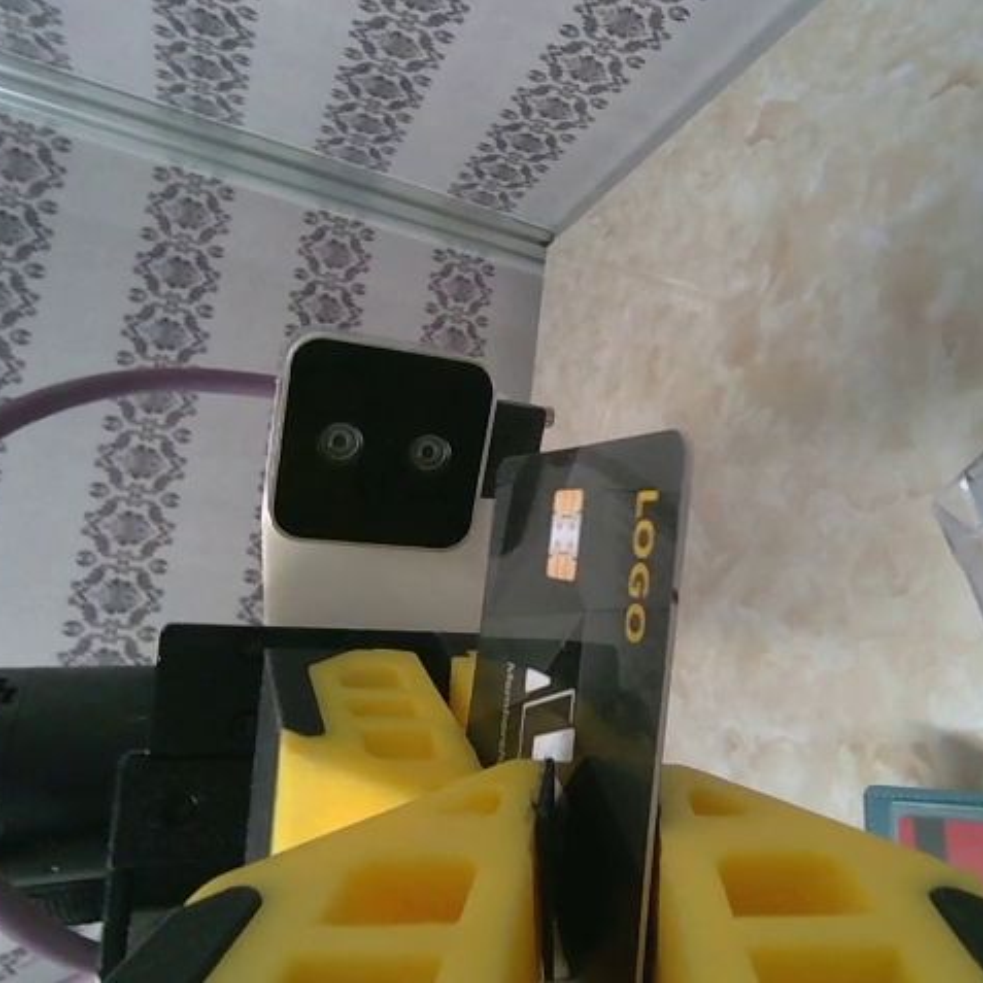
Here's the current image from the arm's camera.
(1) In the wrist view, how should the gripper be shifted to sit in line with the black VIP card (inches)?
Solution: Left by 0.1 in, up by 0.5 in
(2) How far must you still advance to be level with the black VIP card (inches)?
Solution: 0.2 in
